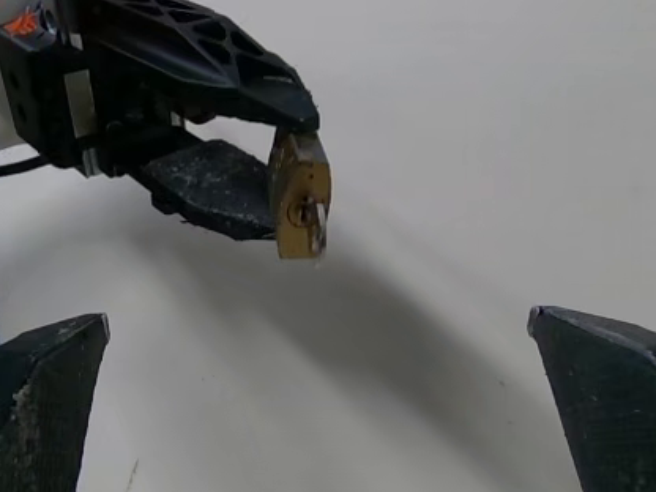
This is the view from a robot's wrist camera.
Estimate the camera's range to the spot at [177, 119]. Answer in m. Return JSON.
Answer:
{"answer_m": 0.192}
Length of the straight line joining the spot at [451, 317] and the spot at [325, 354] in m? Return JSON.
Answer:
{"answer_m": 0.047}
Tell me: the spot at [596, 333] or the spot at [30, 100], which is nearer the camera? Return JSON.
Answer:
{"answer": "spot at [596, 333]"}
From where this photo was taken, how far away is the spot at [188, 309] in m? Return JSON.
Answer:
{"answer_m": 0.265}
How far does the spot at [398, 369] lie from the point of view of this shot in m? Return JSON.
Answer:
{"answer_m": 0.216}
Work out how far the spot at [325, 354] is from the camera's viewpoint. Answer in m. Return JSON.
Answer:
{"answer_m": 0.229}
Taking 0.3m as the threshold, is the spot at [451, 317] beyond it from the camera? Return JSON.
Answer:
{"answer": false}
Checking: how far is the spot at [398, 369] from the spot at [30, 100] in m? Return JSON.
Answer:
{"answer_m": 0.144}
